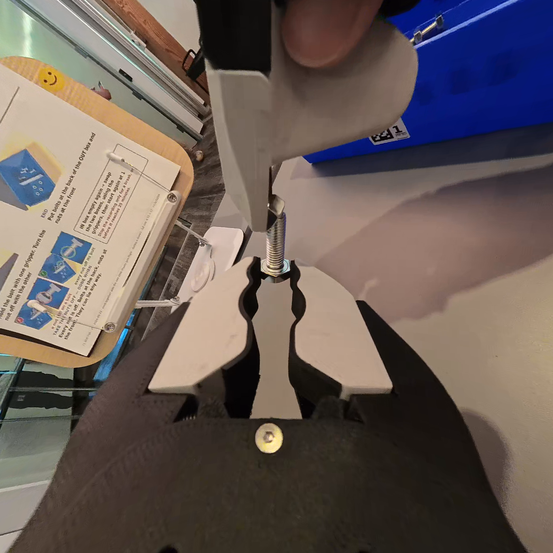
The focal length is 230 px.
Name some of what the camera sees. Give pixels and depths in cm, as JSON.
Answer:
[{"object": "nut", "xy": [275, 268], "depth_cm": 12.6}, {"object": "bolt", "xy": [275, 239], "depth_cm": 11.5}]

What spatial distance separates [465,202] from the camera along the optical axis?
0.20 meters

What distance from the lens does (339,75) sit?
0.210 ft

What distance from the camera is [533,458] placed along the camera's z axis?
13.0 centimetres

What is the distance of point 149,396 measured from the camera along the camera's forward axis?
62 mm

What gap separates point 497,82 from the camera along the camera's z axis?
0.522ft

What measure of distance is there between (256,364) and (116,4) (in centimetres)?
309.5

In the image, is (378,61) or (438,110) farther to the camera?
(438,110)

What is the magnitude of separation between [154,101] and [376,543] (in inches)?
174.11

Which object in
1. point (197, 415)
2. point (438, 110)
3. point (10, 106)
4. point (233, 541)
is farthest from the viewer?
point (10, 106)

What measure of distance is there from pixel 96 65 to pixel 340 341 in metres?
4.53

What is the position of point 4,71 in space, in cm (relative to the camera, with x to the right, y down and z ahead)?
(-29.8, -22.4, 25.4)

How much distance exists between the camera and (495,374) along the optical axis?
0.496 ft

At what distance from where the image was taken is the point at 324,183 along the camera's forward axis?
325mm

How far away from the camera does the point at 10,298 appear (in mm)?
280

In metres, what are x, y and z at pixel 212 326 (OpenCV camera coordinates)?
(-0.023, 0.018, 0.083)

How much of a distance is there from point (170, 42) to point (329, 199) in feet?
9.72
